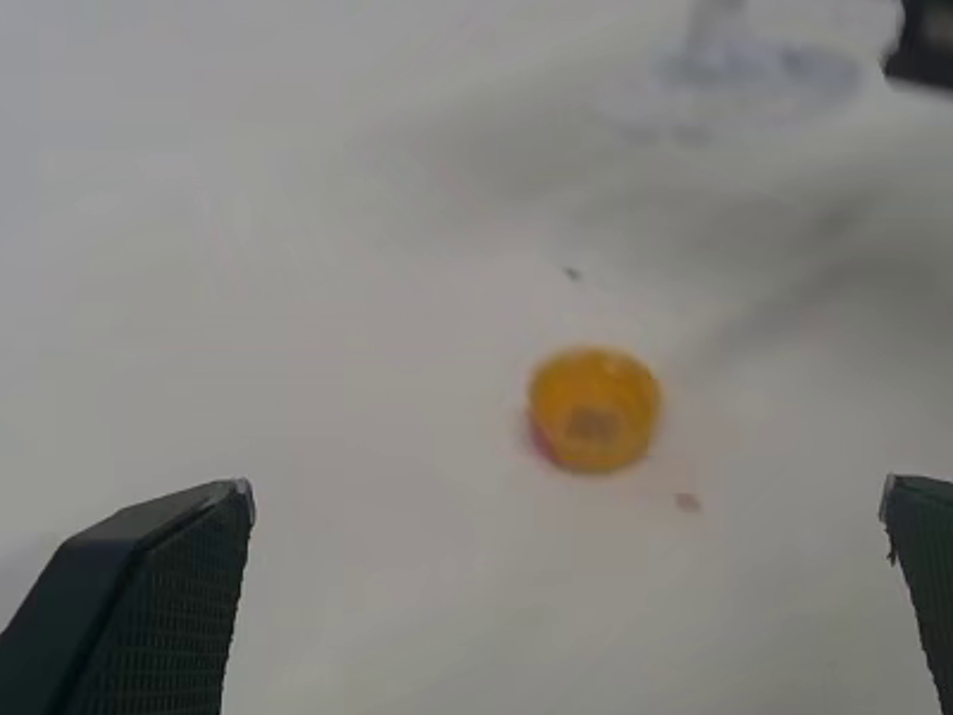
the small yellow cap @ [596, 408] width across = 2.9 cm
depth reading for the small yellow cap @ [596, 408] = 20.6 cm
